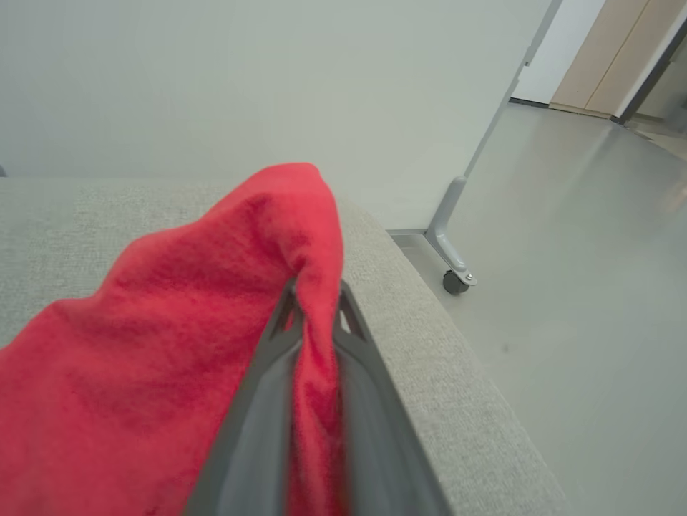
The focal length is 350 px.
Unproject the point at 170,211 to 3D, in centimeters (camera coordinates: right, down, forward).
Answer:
(-15.6, -4.3, 30.3)

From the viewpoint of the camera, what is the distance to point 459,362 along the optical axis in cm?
27.6

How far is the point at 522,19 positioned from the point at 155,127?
71.8cm

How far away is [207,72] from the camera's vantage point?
54.0 centimetres

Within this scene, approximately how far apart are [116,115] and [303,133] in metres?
0.327

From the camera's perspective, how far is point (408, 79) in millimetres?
697

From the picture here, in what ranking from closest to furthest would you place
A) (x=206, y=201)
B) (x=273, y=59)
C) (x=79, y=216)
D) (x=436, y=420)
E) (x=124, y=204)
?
(x=436, y=420), (x=79, y=216), (x=124, y=204), (x=206, y=201), (x=273, y=59)

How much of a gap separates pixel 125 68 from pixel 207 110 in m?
0.135

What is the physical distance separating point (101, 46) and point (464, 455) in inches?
25.20

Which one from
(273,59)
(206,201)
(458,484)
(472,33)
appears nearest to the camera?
(458,484)

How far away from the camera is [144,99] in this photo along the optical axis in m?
0.525

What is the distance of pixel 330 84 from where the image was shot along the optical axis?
639 mm

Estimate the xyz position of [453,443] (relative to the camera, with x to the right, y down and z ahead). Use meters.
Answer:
(0.065, 0.111, 0.218)

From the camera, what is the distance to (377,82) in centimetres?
67.6

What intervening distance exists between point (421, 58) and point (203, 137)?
17.05 inches

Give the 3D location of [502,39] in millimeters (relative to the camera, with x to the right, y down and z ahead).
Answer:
(310, -430, 720)

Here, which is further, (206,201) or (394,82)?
(394,82)

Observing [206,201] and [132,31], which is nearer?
[206,201]

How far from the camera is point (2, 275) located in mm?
197

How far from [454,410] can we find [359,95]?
60.2cm

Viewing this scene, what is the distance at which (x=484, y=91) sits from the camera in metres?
0.790

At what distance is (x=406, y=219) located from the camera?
3.157 feet

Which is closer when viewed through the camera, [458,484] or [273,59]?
[458,484]
